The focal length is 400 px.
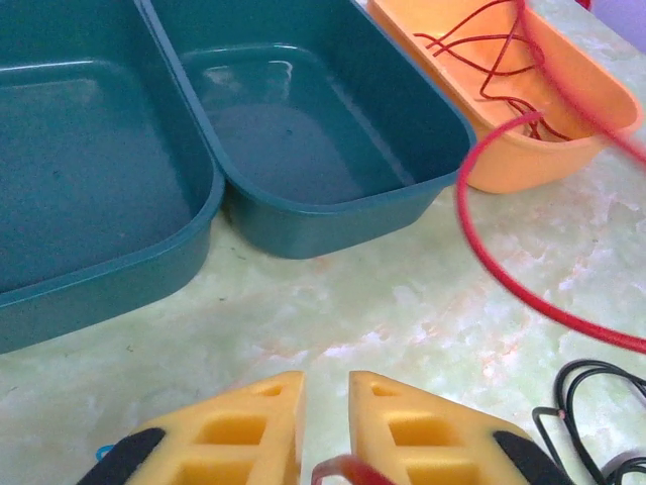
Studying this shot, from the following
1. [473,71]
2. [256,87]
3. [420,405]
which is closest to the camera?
[420,405]

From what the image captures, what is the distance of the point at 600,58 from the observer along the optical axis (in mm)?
500

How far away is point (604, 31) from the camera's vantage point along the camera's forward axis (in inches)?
21.66

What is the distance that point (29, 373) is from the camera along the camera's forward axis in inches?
7.40

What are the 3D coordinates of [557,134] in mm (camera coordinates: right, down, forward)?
(219, -100, 366)

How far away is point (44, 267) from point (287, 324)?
13.6 centimetres

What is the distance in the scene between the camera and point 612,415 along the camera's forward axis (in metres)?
0.23

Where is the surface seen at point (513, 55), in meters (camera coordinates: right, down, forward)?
(0.192, -0.189, 0.396)

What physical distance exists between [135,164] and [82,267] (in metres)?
0.08

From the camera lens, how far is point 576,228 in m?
0.32

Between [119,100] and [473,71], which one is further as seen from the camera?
[473,71]

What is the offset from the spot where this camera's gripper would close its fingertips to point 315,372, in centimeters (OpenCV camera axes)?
(-0.5, 4.0, 11.9)

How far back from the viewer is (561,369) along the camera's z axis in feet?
0.79

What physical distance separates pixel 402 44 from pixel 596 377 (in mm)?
270

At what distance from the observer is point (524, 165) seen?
0.28 m

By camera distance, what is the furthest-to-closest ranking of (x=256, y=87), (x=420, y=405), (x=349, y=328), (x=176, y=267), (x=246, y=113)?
(x=256, y=87), (x=246, y=113), (x=349, y=328), (x=176, y=267), (x=420, y=405)

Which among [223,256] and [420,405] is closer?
[420,405]

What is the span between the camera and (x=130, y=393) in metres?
0.19

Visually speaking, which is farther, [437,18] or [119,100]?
[437,18]

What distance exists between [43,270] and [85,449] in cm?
9.7

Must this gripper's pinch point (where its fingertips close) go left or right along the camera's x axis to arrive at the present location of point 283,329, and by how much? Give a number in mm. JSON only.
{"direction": "left", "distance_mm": 24}

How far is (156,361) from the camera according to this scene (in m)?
0.20

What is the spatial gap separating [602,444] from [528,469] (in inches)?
8.87

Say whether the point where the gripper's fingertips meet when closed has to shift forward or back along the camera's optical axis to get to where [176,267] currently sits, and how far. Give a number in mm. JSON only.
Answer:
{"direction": "forward", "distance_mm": 93}

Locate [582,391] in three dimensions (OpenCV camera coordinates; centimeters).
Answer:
(15.6, 9.0, 23.6)

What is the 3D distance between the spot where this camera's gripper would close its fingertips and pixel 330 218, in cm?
10.4

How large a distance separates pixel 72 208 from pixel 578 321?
32.8cm
